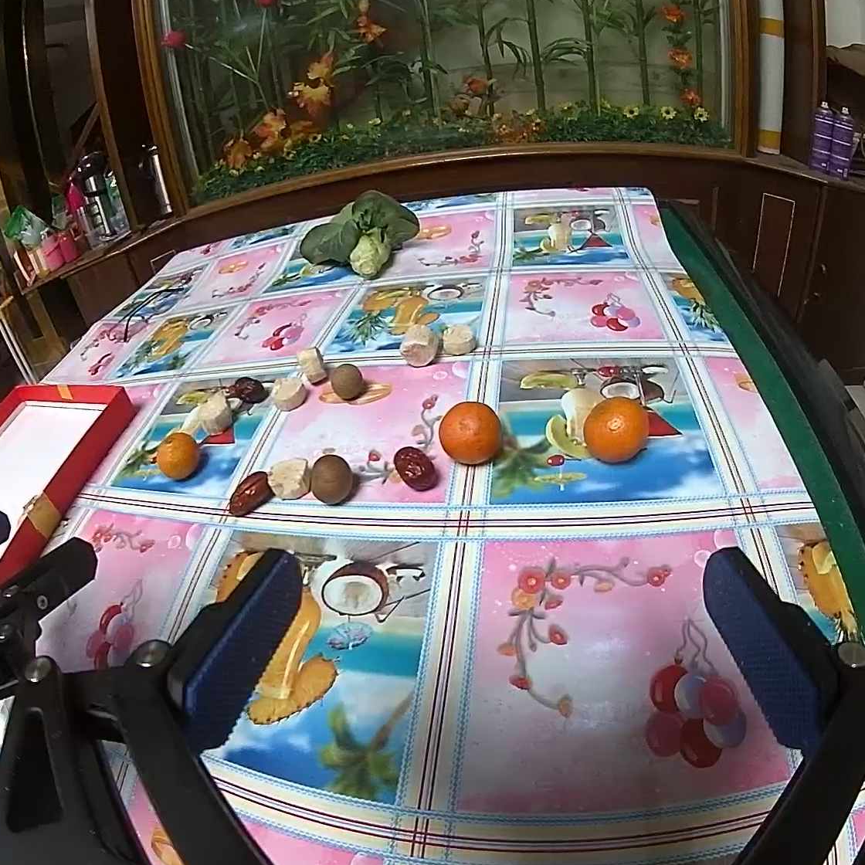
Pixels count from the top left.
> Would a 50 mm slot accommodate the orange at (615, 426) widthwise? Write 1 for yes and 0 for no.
1
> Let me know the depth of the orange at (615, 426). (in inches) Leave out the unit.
9.4
